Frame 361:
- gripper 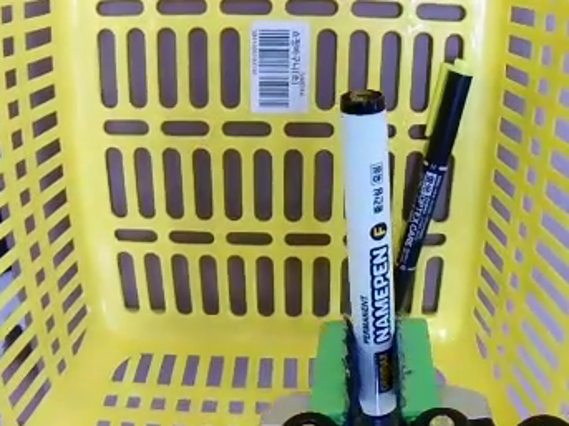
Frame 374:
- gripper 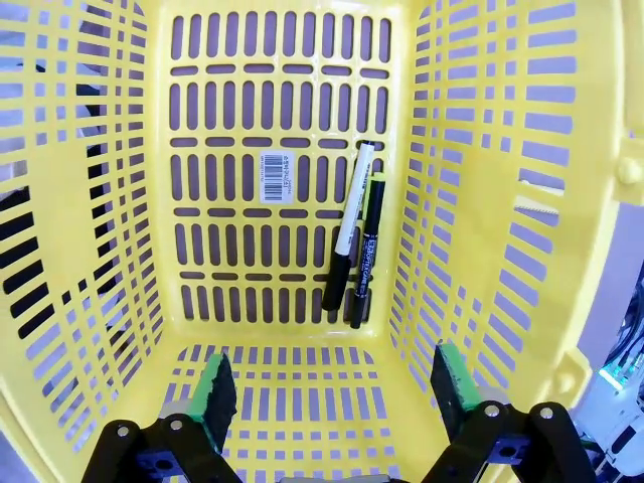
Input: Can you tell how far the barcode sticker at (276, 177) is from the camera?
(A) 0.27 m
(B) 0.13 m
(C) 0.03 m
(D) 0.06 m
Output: A
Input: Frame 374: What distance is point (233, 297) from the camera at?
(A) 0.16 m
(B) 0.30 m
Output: B
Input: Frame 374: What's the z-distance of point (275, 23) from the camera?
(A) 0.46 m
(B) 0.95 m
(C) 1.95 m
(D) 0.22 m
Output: D
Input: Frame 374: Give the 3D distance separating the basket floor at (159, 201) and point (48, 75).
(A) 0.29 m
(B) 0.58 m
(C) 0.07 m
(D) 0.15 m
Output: D
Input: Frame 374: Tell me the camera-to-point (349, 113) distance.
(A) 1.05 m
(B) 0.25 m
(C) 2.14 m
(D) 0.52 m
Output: B
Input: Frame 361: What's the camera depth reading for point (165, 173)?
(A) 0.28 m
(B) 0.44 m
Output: A
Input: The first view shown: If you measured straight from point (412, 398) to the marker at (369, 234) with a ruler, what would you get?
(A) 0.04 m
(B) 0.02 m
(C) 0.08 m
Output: A
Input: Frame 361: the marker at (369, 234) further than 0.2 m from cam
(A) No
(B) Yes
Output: A
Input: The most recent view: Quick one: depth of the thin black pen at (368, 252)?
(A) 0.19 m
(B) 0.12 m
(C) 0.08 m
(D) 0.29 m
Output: D
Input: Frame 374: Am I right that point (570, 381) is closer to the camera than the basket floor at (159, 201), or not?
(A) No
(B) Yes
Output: B
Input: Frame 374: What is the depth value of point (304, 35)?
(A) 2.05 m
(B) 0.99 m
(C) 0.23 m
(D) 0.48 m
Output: C
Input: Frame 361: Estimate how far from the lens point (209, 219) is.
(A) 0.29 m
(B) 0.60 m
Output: A
